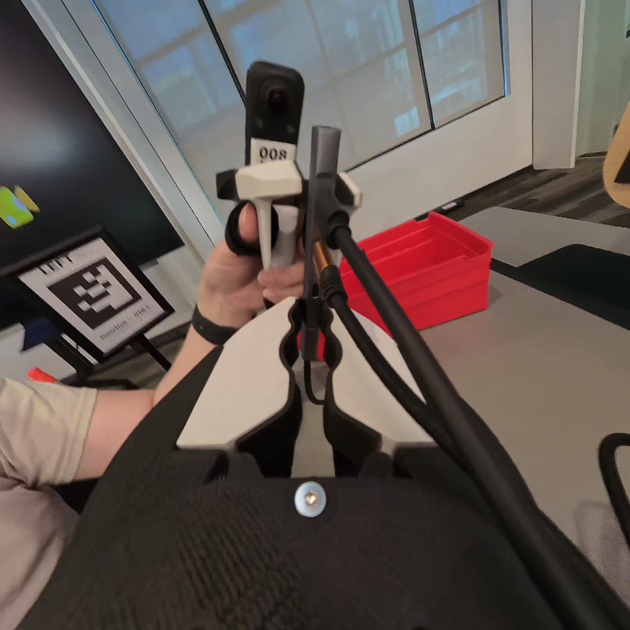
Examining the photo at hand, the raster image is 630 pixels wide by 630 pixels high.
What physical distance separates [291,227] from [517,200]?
2.94m

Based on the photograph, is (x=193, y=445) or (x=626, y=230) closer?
(x=193, y=445)

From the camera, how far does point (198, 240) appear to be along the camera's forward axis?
242.8 centimetres

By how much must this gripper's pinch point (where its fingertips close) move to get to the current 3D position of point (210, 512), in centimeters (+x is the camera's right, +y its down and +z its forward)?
(-1.8, 4.3, -9.7)

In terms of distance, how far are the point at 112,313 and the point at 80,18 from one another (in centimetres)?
264.8

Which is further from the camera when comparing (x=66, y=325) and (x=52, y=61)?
(x=52, y=61)

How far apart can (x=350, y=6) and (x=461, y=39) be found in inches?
39.38

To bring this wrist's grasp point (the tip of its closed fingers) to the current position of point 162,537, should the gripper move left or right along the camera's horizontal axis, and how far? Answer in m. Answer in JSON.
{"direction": "left", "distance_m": 0.025}

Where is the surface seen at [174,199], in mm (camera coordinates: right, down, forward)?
(-1223, -1001, 2300)

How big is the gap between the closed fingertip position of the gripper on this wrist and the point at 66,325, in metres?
0.86

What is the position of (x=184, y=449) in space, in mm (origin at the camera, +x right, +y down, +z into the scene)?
(-31, 32, 63)

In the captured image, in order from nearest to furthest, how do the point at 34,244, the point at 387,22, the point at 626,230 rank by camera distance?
1. the point at 626,230
2. the point at 34,244
3. the point at 387,22

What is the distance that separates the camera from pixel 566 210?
188.7 cm

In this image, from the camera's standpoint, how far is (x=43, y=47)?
934mm

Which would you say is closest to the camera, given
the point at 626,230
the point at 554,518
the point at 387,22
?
the point at 554,518

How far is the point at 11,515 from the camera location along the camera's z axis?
0.27 m

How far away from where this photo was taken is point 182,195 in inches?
96.68

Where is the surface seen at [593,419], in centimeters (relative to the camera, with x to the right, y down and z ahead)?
(24.3, 9.1, 23.1)

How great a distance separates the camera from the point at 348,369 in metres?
0.09

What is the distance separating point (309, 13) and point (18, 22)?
208.8cm

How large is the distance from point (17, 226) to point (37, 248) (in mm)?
104

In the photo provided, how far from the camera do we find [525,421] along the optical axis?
0.823ft

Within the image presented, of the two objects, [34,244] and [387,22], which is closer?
[34,244]

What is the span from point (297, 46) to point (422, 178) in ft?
5.20

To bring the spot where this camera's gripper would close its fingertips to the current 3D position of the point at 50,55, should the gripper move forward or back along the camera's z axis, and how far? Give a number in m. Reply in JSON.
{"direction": "forward", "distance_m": 0.800}

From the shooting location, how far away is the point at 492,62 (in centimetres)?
237.9

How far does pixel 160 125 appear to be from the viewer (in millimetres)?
2234
